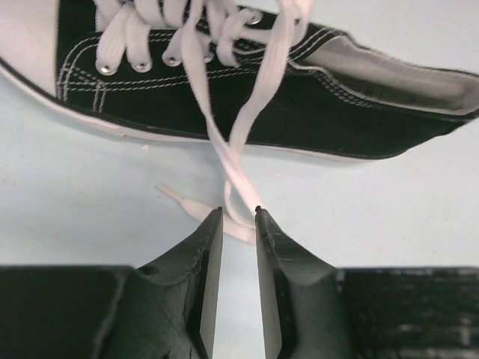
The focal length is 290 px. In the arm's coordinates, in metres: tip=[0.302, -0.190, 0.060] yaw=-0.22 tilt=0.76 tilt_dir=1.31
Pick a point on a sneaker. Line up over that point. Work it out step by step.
Sneaker: pixel (137, 67)
Spot straight below the gripper: (236, 198)
Offset right in the image: about -0.049 m
Offset up in the image: about 0.075 m
Image right, in the arm's axes = (cos(yaw), sin(yaw)) = (cos(-0.22), sin(-0.22)) = (0.976, -0.218)
Image up, in the arm's axes = (-sin(yaw), cos(yaw)) = (0.218, 0.976)
Move = offset right * image right + offset up * image up = -0.049 * (0.976, -0.218) + 0.075 * (0.218, 0.976) = (-0.031, 0.084) m
Target = tip + move = (0.302, -0.190) + (-0.031, 0.084) = (0.271, -0.106) m
Length of the move = sqrt((-0.031)^2 + 0.084^2) = 0.090 m
Lined up already (within 0.02 m)? 0.090 >= 0.02, so no
